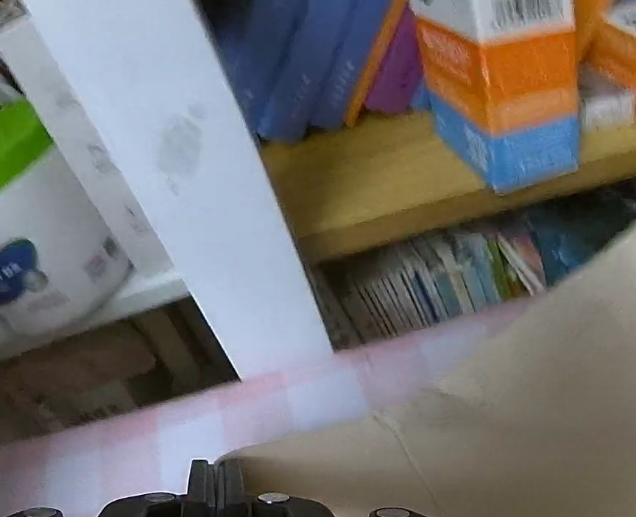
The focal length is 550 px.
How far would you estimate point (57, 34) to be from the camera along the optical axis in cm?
12.9

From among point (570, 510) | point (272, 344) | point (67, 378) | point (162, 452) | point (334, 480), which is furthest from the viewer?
point (67, 378)

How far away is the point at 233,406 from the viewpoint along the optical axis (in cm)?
17.6

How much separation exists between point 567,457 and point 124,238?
208 millimetres

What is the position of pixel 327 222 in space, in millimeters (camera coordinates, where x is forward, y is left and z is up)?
(198, -3, 13)

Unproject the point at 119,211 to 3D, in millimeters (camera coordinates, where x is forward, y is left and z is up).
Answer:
(241, 90, 23)

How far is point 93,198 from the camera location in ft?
0.78

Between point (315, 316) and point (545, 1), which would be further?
point (315, 316)

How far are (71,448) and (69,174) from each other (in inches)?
4.77

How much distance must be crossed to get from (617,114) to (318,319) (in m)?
0.15

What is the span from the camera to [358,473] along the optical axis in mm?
147

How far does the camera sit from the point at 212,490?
0.11m

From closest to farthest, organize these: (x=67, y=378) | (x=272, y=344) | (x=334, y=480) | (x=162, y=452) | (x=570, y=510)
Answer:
(x=570, y=510)
(x=334, y=480)
(x=162, y=452)
(x=272, y=344)
(x=67, y=378)

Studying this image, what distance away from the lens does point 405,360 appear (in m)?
0.18

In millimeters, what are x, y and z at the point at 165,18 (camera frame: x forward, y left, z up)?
(134, 38, 66)

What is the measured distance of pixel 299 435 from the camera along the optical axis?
0.513 ft

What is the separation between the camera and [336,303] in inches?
8.20

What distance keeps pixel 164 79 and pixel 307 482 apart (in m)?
0.12

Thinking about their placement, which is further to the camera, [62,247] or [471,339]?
[62,247]

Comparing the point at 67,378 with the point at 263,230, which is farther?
the point at 67,378

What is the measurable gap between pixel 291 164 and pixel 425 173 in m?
0.05

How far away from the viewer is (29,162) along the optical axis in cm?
21.1

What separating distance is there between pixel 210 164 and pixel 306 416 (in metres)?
0.08
